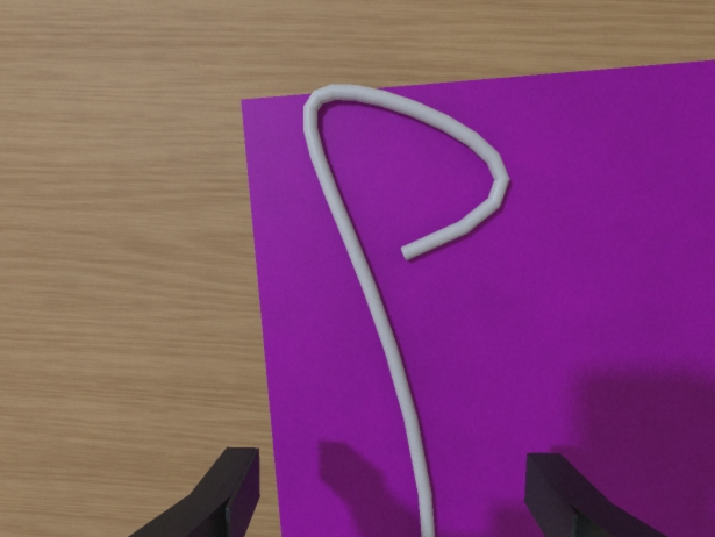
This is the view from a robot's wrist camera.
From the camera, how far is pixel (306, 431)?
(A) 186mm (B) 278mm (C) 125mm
A
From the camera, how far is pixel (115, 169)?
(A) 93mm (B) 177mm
B
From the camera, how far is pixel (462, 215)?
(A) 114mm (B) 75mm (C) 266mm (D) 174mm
D
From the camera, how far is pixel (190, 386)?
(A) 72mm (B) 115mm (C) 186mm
C
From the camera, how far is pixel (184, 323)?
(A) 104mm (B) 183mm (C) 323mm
B
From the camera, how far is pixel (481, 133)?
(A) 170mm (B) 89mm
A
